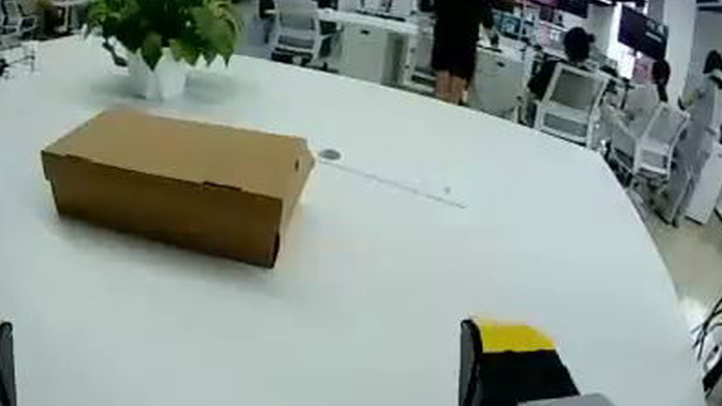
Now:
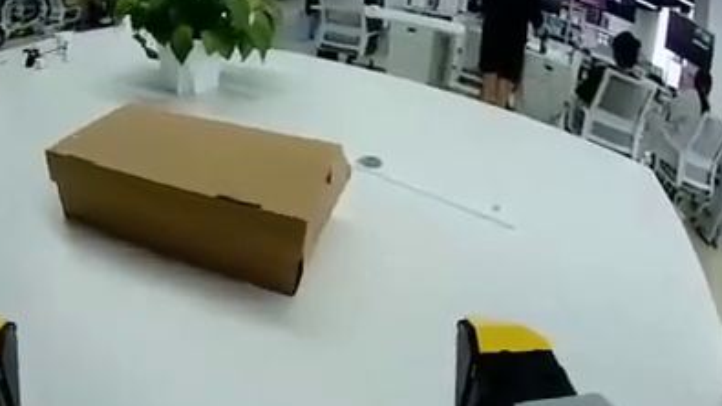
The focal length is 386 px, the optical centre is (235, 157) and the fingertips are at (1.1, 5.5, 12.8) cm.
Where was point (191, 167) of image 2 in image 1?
[175, 160]
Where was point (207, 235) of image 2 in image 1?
[191, 219]
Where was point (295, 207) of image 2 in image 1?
[272, 190]
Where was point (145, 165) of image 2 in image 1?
[134, 160]
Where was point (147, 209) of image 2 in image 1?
[138, 199]
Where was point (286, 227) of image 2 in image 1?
[265, 207]
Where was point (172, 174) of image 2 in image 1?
[160, 166]
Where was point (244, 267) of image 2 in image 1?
[226, 247]
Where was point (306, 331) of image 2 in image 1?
[285, 304]
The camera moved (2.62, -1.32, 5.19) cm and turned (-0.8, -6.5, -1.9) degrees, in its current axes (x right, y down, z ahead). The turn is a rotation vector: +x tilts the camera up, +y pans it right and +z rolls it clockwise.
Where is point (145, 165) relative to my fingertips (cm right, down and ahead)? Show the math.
Match in image 1: (134, 160)
Lens distortion: small
With the camera's turn undone = (134, 160) rotated by (0.8, 6.5, 1.9) degrees = (180, 152)
Disparity in x = 180 - 145 = 35 px
Pixels from centre = 180 - 235 = -55 px
Depth = (focal length × move right - pixels from centre × move ahead) / disparity = (386 × 2.62 - (-55) × 5.19) / 35 = (1011.32 - (-285.45)) / 35 = 1296.77 / 35 = 37.1 cm
Right of the camera ≈ -8.8 cm
Down from the camera ≈ 0.8 cm
From the fingertips = (right, down, depth) - fingertips = (-8.8, 0.8, 37.1) - (1.1, 5.5, 12.8) = (-9.9, -4.7, 24.3) cm
Between the fingers? no
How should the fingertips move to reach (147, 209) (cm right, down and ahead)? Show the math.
Match in image 1: (138, 199)
Lens distortion: small
With the camera's turn undone = (138, 199) rotated by (0.8, 6.5, 1.9) degrees = (182, 190)
Disparity in x = 182 - 147 = 35 px
Pixels from centre = 182 - 235 = -53 px
Depth = (focal length × move right - pixels from centre × move ahead) / disparity = (386 × 2.62 - (-53) × 5.19) / 35 = (1011.32 - (-275.07)) / 35 = 1286.39 / 35 = 36.8 cm
Right of the camera ≈ -8.5 cm
Down from the camera ≈ 5.0 cm
From the fingertips = (right, down, depth) - fingertips = (-8.5, 5.0, 36.8) - (1.1, 5.5, 12.8) = (-9.6, -0.5, 24.0) cm
Between the fingers? no
